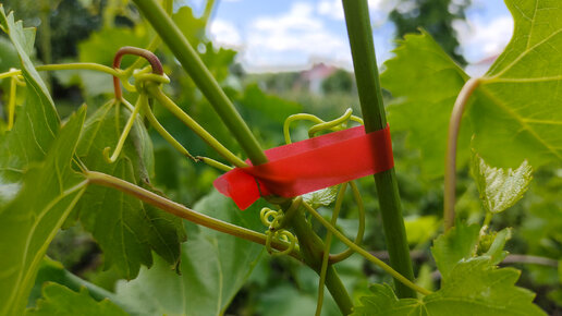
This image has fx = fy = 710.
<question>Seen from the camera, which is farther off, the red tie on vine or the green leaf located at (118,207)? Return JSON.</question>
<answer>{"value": "green leaf"}</answer>
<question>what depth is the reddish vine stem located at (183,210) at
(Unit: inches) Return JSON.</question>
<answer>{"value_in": 8.6}</answer>
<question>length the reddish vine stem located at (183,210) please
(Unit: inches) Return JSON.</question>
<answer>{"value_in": 2.8}</answer>
